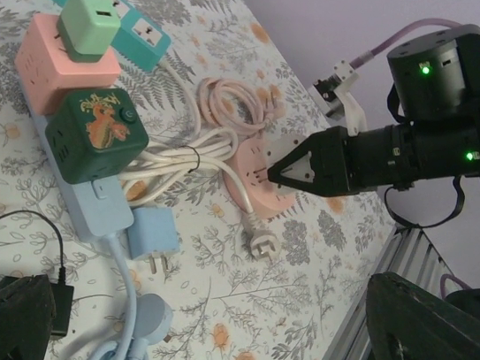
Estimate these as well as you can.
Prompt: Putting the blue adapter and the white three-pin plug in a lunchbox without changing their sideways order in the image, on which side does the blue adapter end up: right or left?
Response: left

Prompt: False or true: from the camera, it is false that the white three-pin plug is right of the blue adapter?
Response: false

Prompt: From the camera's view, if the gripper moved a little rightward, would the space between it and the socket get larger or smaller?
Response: smaller

